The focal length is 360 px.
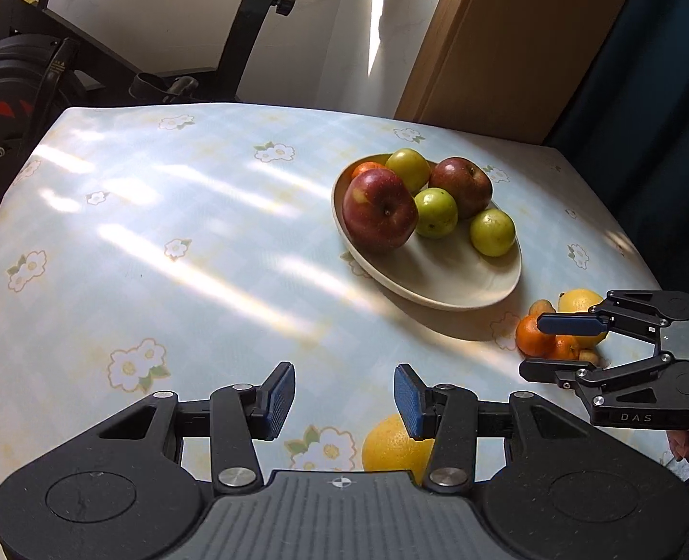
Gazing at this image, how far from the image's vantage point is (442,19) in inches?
15.98

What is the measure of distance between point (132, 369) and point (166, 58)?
96.2 cm

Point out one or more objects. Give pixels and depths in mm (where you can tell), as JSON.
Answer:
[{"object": "wooden panel", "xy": [509, 42], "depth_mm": 415}, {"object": "cream plate", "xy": [451, 290], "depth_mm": 304}, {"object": "dark curtain", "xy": [661, 80]}]

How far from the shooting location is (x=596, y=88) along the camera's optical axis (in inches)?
19.10

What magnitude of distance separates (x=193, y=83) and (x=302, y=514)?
62.7cm

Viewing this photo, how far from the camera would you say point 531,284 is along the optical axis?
0.344 meters

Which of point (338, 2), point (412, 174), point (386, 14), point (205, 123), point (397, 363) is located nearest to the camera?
point (397, 363)

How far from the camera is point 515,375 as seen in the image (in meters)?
0.274

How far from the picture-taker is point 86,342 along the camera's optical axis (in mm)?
200

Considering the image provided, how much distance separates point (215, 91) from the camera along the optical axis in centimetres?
67.6

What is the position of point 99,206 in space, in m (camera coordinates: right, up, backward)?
(-0.224, 0.068, -0.267)

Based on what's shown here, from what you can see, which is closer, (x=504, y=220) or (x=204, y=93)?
(x=504, y=220)

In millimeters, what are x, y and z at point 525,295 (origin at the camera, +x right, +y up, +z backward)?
(184, -16, -332)

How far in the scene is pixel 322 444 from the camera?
20.9 cm

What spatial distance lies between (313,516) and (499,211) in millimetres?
333

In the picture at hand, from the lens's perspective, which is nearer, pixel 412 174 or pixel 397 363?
pixel 397 363

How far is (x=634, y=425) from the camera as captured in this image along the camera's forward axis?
0.460 ft

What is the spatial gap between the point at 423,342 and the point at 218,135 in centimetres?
30.7
